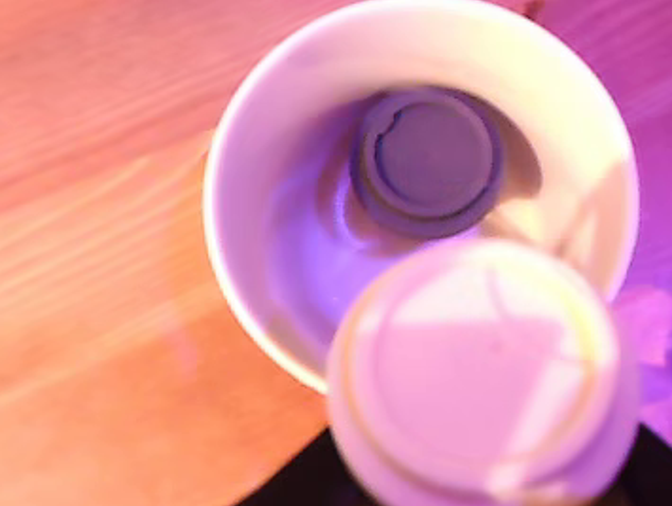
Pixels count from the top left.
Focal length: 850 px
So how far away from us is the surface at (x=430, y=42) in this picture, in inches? 7.0 in
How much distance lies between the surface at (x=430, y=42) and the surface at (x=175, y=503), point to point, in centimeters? 13.7 cm
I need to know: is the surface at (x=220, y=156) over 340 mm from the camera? no
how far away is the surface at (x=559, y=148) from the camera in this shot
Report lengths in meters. 0.186 m
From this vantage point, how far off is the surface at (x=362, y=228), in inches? 9.3 in
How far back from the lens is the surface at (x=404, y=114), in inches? 7.8 in
